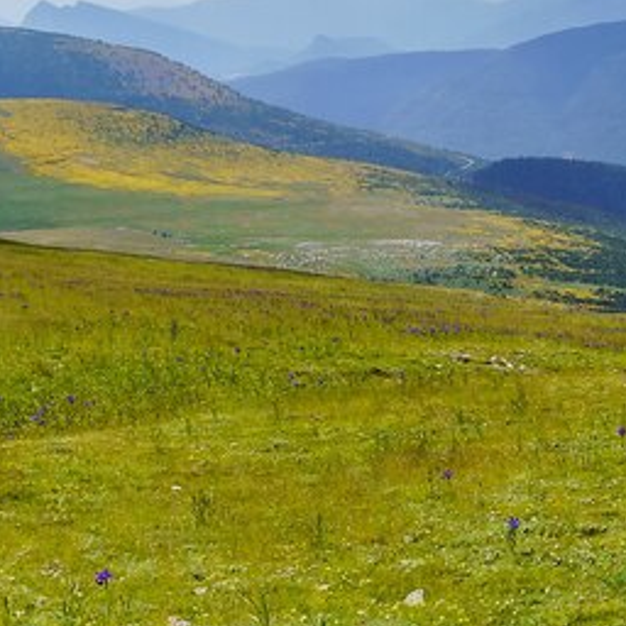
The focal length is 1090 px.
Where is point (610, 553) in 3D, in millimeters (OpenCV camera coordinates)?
(5812, 4627, 21835)

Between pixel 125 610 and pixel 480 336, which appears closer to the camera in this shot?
pixel 125 610

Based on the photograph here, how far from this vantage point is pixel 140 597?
22.2 m

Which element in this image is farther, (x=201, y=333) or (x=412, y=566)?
(x=201, y=333)

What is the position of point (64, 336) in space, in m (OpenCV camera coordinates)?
(-10.82, 0.88, 49.43)

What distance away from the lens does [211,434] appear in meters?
36.3

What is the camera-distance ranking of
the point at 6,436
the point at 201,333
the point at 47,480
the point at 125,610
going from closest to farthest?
1. the point at 125,610
2. the point at 47,480
3. the point at 6,436
4. the point at 201,333

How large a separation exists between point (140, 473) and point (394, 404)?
1067 cm

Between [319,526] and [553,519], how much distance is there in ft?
17.1

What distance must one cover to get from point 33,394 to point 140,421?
16.9ft

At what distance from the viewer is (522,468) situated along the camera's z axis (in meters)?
29.3

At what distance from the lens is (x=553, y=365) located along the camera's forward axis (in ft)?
157

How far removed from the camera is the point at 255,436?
1402 inches

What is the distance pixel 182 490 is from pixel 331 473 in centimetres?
401

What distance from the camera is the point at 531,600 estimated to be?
20195 millimetres

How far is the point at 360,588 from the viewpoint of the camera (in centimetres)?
2203

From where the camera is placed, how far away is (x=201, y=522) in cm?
2692

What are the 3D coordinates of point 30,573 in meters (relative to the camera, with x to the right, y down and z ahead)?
(-5.76, 5.24, 24.07)

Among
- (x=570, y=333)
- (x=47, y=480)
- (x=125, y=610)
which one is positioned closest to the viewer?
(x=125, y=610)

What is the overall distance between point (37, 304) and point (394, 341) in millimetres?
18299

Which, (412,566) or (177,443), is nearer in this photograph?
(412,566)

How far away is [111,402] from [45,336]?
853 cm

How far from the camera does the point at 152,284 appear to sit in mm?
74019
